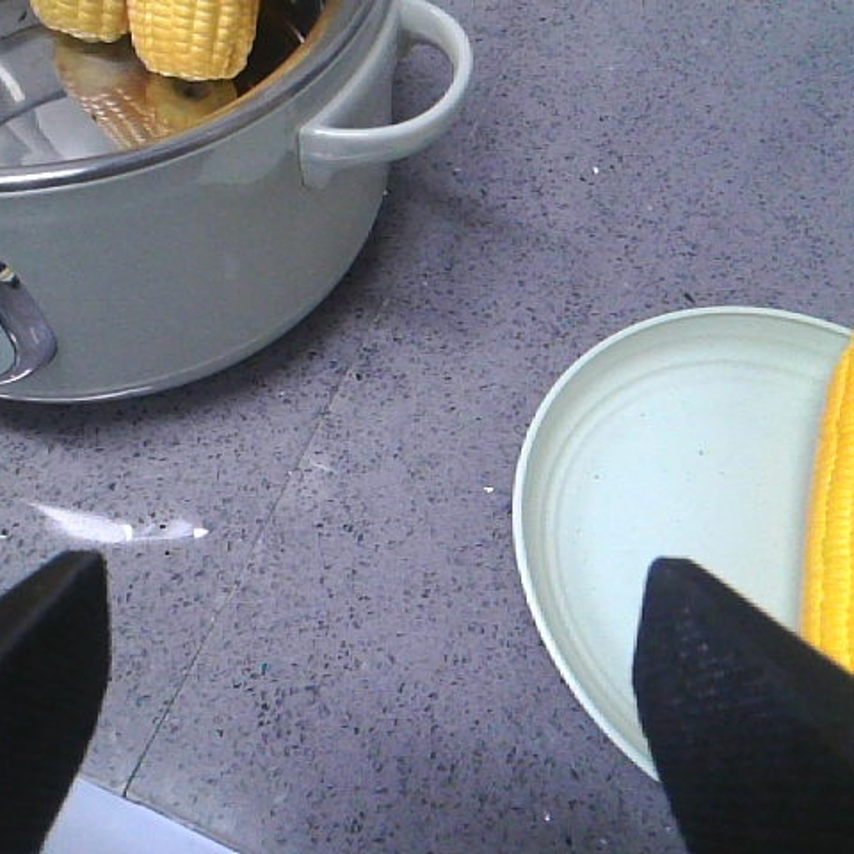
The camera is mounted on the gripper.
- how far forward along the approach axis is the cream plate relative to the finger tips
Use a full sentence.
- Looking down the gripper's axis, the fingertips are behind the cream plate by 0.221 metres.
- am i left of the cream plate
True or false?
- True
